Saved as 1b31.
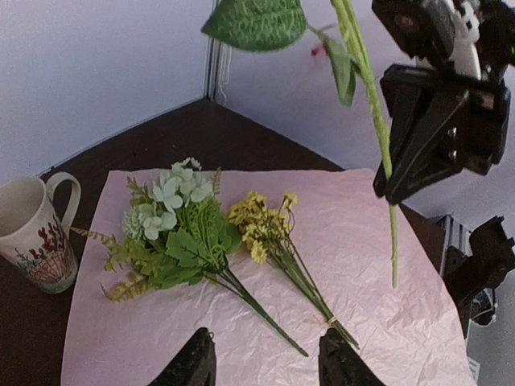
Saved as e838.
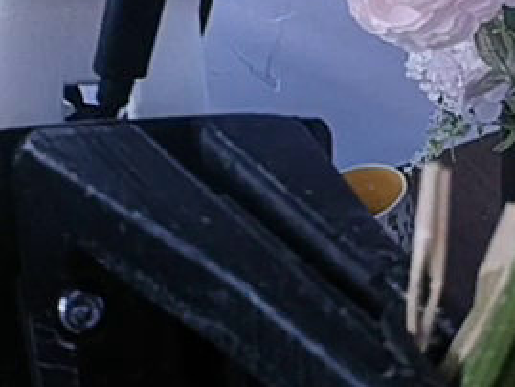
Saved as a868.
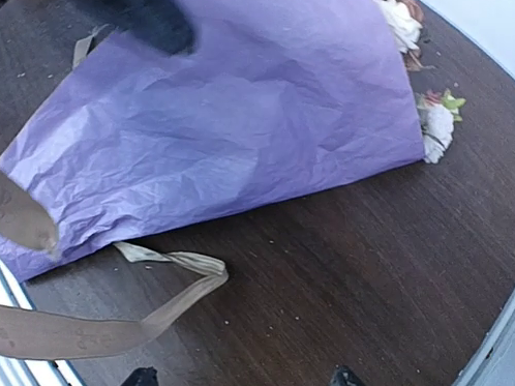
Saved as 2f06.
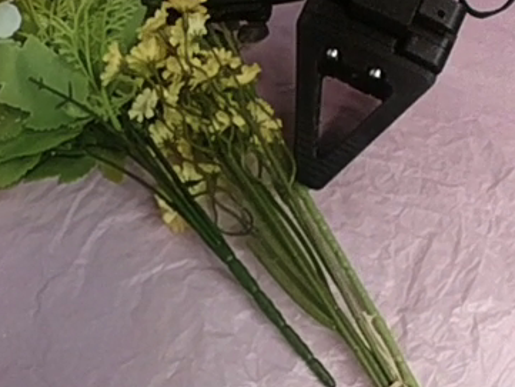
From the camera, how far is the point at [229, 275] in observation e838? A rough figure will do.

71 mm.

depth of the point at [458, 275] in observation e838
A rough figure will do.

604 mm.

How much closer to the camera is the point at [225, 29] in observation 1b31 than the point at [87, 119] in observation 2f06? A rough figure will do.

141 mm.

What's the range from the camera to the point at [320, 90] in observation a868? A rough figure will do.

263 mm.

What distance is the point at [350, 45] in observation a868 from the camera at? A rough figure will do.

237 mm.

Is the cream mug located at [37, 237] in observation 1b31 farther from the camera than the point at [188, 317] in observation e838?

Yes.

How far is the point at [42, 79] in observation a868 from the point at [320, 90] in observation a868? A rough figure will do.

362 mm.

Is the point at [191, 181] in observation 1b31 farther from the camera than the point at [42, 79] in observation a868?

No.

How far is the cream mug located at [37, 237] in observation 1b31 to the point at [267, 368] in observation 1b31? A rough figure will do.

289 mm.

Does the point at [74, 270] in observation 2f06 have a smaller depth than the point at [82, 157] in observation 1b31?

Yes.

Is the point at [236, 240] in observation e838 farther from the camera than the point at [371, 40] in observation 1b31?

No.

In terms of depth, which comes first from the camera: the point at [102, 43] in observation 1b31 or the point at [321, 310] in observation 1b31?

The point at [321, 310] in observation 1b31.

